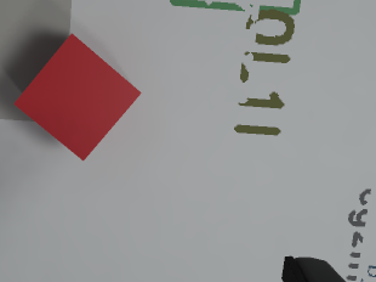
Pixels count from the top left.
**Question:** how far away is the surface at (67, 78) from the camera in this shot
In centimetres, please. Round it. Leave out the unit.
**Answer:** 20

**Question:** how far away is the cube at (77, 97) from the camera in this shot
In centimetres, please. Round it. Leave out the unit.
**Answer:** 20

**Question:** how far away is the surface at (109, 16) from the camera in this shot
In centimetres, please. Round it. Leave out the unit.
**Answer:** 23

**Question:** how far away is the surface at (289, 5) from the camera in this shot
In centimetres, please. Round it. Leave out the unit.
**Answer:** 25

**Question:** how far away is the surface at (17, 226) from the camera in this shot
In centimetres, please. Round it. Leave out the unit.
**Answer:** 24

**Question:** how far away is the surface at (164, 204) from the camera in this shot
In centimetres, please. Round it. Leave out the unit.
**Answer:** 25

